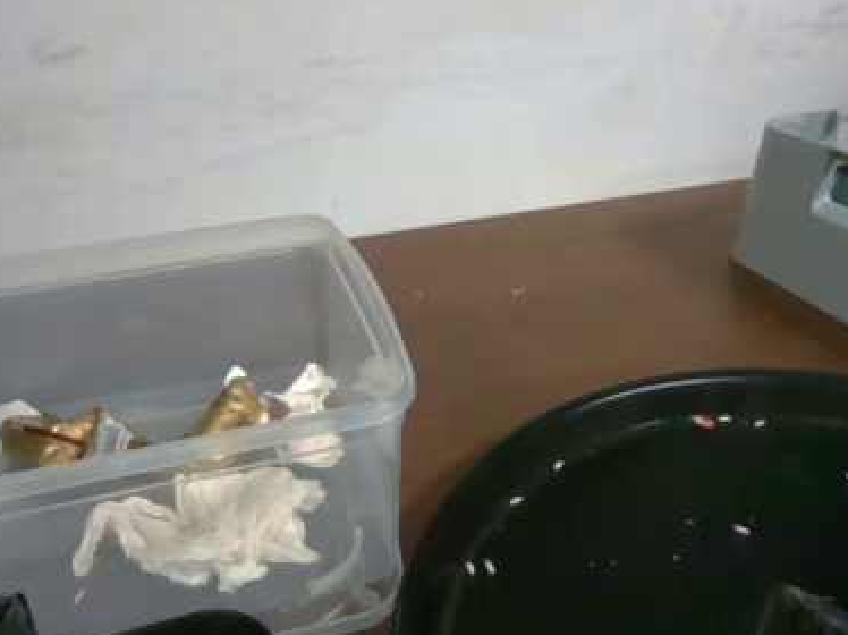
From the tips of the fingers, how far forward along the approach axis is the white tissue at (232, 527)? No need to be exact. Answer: 15cm.
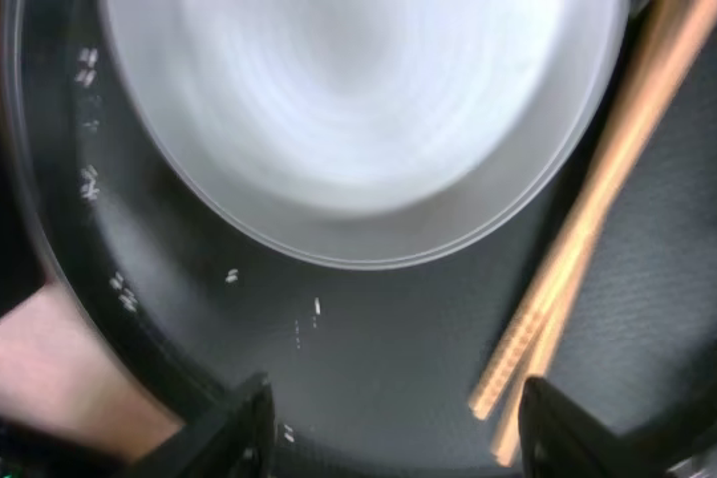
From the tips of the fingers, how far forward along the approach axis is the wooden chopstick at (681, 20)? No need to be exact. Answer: 8cm.
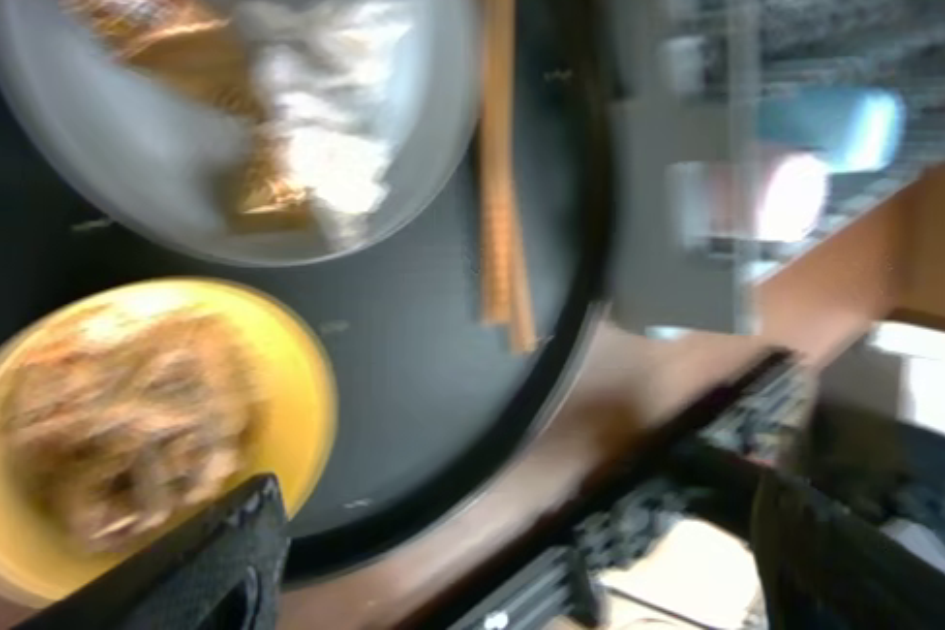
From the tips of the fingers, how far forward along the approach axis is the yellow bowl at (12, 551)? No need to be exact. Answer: 8cm.
